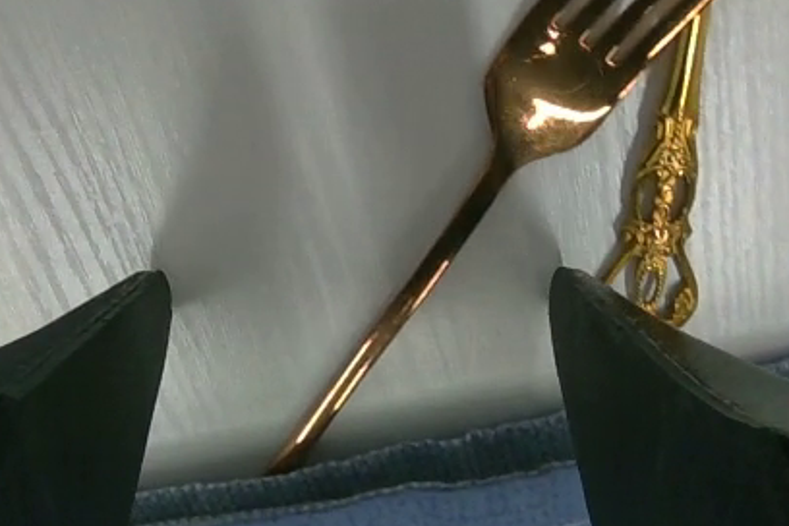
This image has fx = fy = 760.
- Horizontal direction for moving the copper fork at (546, 105) to the gold ornate-handled utensil at (672, 192)? (left/right)
= right
- The copper fork at (546, 105) won't move. To reach it, does the gold ornate-handled utensil at (672, 192) go up or down in the image?
= up
